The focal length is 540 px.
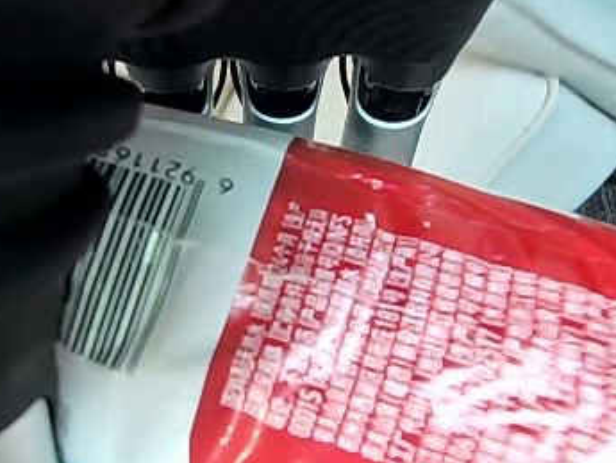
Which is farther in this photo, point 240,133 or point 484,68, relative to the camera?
point 484,68

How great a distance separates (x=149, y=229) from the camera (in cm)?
8.2

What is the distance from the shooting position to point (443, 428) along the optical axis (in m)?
0.078

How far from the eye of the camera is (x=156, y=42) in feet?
0.254

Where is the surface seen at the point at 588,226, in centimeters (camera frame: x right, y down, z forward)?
(4.5, -0.1, 9.3)

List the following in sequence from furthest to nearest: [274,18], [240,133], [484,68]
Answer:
[484,68]
[240,133]
[274,18]

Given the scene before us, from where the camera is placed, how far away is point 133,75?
0.335 ft

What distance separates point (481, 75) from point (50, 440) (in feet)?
1.552

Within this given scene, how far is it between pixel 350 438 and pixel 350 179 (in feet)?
0.129

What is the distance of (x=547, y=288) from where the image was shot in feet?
0.278

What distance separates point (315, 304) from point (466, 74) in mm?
445

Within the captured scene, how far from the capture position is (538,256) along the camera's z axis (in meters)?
0.087

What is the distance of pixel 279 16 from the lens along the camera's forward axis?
0.230 feet

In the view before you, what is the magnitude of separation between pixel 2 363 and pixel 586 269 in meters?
0.082

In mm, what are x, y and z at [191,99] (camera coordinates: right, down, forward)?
(-25, -28, 114)

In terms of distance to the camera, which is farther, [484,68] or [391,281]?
[484,68]

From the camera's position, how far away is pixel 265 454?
76 millimetres

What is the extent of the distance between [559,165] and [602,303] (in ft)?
1.724

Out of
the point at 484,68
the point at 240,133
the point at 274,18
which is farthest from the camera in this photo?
the point at 484,68

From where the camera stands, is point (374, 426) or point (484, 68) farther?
point (484, 68)

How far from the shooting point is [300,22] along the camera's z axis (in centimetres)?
7.1

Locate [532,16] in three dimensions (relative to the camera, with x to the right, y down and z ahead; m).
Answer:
(0.168, -0.162, 0.438)

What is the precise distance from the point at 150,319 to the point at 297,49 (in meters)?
0.045
